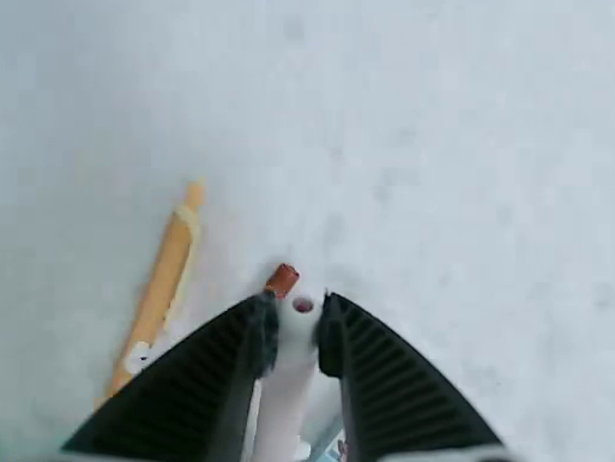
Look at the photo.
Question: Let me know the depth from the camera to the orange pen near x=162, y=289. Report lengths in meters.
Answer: 0.227 m

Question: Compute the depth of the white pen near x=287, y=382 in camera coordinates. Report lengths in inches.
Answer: 5.5 in

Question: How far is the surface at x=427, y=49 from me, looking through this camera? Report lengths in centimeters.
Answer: 20.8 cm

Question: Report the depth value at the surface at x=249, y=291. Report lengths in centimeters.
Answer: 22.3 cm

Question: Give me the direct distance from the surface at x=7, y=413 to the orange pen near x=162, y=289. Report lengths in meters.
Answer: 0.092 m

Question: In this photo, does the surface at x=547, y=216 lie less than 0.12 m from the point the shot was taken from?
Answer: no

